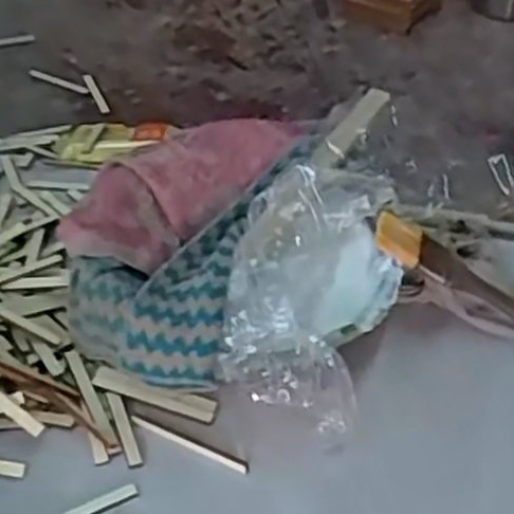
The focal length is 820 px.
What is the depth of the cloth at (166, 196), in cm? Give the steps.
Edge pixels: (58, 234), (304, 129)
Physical span: about 17.9 cm
Span in the image = sqrt((304 - 58)^2 + (234 - 129)^2) = 267 px
Depth = focal length * physical span / span in the image = 820 * 17.9 / 267 = 55.0 cm
